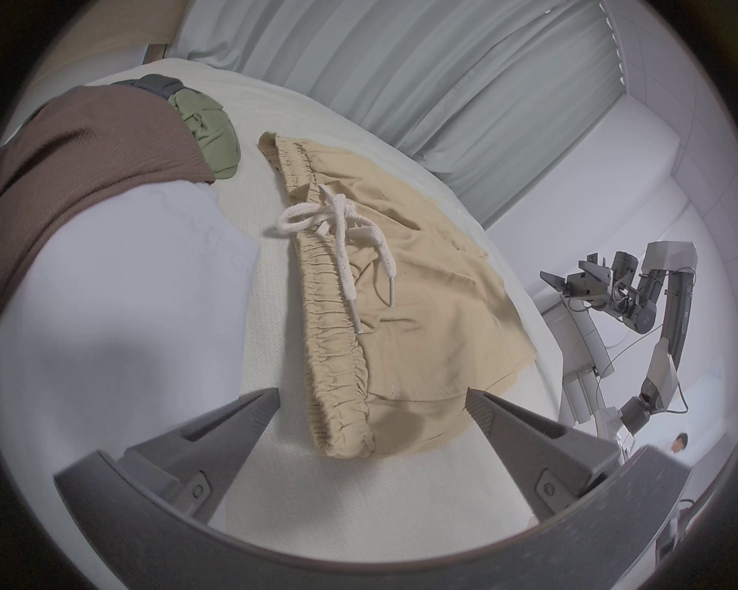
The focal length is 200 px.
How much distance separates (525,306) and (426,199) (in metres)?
0.49

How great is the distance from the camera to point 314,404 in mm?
79

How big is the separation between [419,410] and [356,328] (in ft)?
0.21

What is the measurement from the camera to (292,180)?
162 millimetres

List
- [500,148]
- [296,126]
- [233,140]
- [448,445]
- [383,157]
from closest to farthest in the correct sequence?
[448,445]
[233,140]
[296,126]
[383,157]
[500,148]

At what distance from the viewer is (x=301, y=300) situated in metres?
0.12

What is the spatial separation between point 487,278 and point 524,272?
201.8cm

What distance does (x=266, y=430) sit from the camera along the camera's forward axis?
0.07 m

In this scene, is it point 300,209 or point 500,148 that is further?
point 500,148

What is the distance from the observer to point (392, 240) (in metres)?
0.17

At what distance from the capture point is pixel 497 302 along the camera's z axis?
32.7 centimetres

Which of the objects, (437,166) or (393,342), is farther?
(437,166)

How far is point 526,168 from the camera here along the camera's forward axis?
132.2cm

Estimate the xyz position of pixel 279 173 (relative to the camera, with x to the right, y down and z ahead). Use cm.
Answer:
(-9.5, -12.9, 18.0)

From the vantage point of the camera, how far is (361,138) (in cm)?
58.3

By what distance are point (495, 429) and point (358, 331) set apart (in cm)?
8.4

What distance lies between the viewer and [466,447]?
12.1 cm

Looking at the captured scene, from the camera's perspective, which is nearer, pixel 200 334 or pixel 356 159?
pixel 200 334

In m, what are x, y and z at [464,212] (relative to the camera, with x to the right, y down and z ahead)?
(0.523, -0.452, 0.976)

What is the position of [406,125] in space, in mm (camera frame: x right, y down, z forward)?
(227, -1045, 978)

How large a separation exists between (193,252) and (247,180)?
122 mm

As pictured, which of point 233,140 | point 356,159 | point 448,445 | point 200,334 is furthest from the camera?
point 356,159

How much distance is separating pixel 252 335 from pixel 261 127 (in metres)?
0.32
